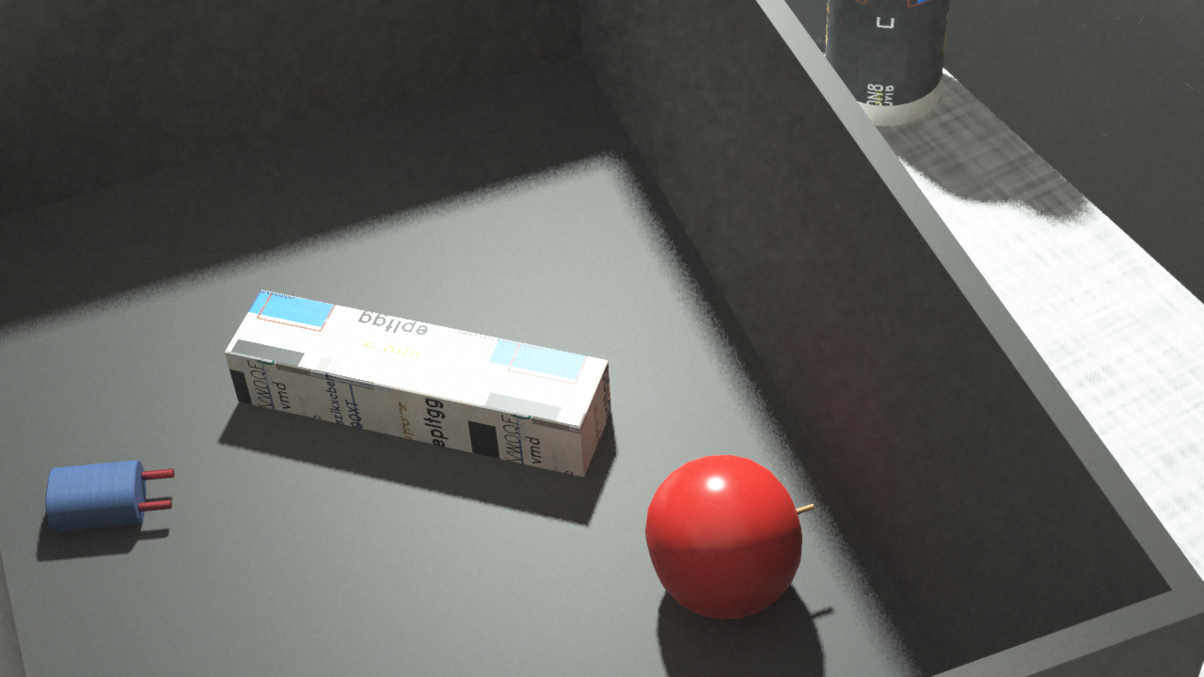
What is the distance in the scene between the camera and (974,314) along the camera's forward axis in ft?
2.346

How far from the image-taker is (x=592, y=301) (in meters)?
1.026

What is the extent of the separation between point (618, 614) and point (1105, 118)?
523 mm

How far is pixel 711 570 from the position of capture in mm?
841

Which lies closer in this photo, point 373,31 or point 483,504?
point 483,504

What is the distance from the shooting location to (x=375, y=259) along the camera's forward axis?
1.054m

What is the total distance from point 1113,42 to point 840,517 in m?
0.421

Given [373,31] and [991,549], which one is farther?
[373,31]

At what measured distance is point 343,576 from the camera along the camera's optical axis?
35.99 inches

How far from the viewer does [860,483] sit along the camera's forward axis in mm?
899

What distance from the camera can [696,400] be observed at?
0.977 meters

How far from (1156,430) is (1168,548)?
0.327 m

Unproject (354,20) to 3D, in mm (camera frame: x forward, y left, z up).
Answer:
(1084, 136, 174)

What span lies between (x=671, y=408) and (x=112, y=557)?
27.6 centimetres

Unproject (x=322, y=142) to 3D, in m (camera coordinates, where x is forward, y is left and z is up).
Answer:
(1.120, 0.158, 0.111)

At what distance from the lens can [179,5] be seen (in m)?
1.037

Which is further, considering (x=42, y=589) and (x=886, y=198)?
(x=42, y=589)

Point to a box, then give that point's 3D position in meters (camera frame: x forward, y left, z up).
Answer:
[421, 382], at (0.942, 0.086, -0.021)
